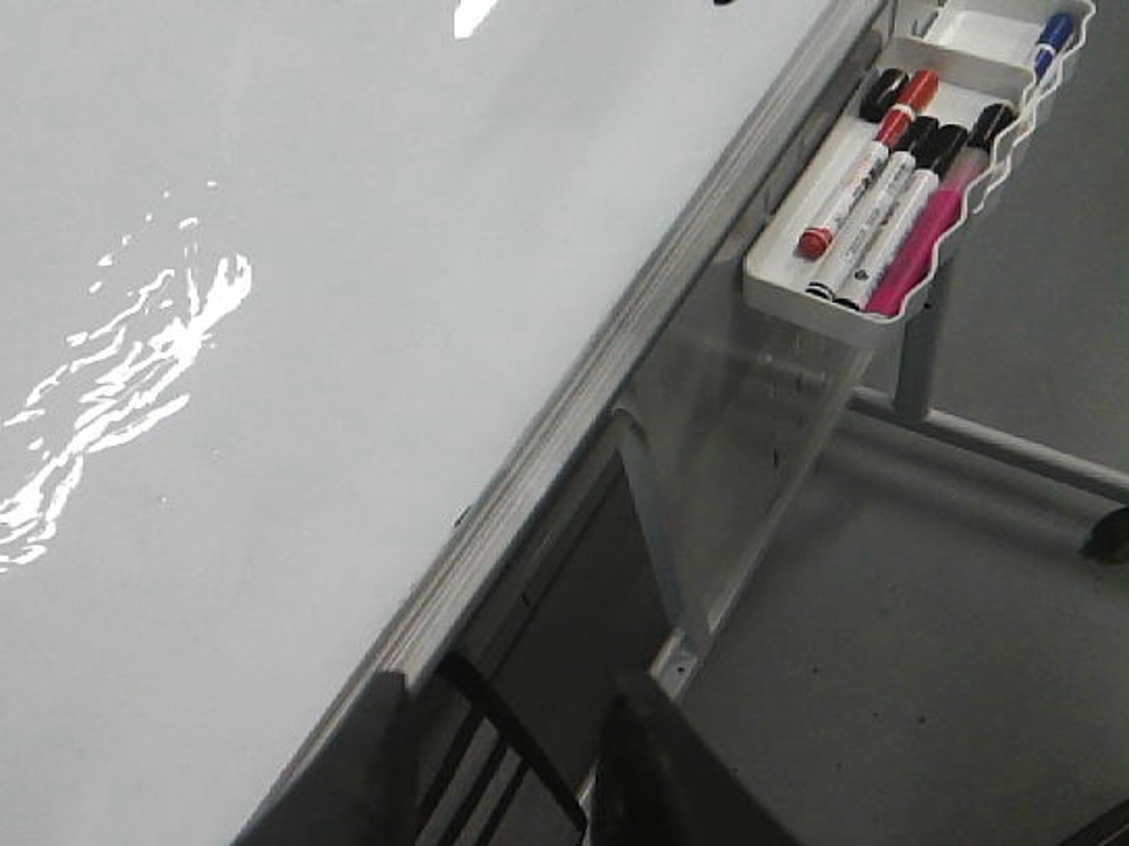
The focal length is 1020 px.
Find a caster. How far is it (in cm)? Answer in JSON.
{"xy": [1125, 533], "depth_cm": 108.4}
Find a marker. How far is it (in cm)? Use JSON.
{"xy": [914, 94], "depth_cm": 59.2}
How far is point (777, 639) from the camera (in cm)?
115.2
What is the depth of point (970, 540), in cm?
115.8
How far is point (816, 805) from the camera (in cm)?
105.5
